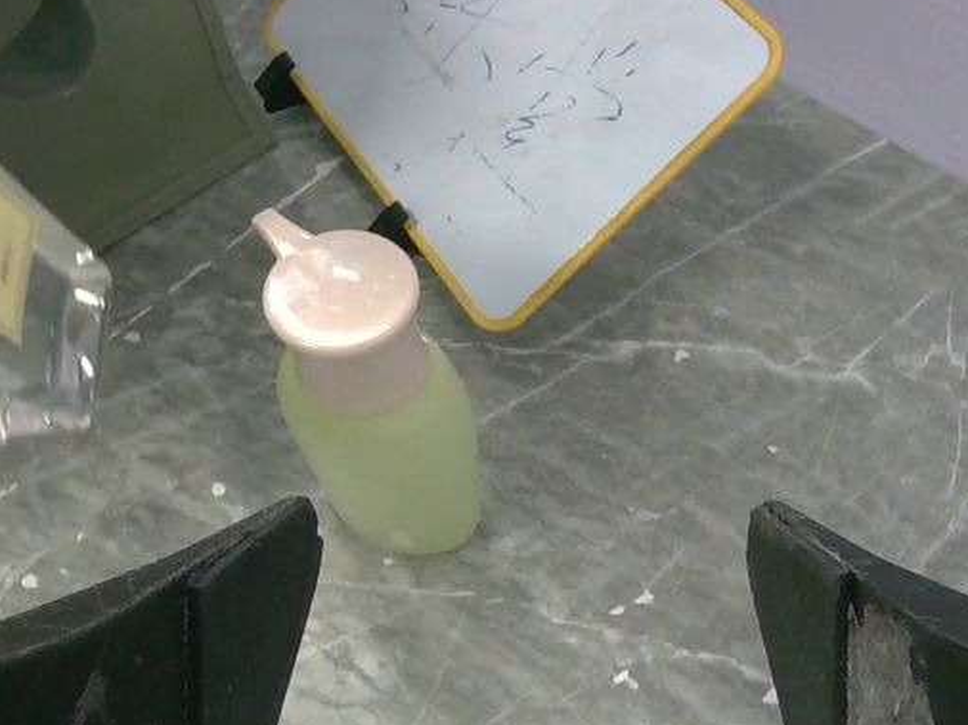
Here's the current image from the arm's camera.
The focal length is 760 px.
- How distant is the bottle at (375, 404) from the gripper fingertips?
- The gap is 125 millimeters.
